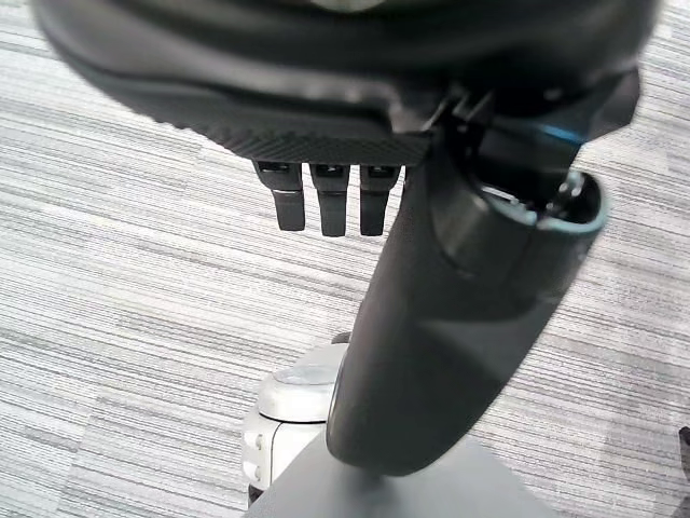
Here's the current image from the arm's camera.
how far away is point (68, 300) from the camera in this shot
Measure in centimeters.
53.6 centimeters
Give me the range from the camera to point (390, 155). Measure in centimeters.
6.8 centimeters
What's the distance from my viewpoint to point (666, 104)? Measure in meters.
0.643 meters
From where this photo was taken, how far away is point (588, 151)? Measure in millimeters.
614 millimeters
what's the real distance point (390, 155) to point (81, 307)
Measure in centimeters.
66.3 centimeters
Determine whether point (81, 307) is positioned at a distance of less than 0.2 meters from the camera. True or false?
false
